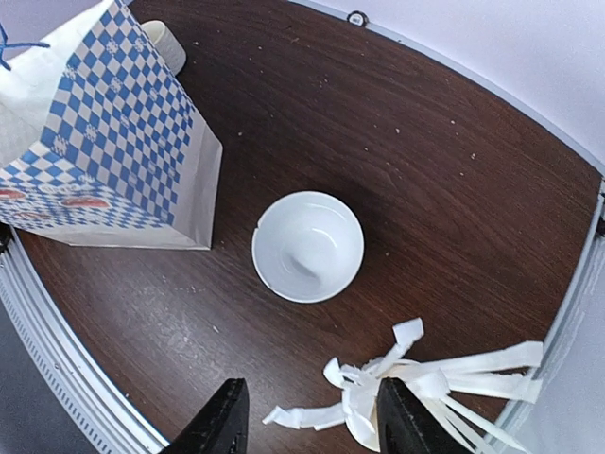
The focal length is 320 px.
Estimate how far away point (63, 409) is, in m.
0.367
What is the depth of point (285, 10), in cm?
51.6
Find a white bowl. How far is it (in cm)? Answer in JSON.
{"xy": [307, 240], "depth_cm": 38.1}
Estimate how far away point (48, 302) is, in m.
0.420
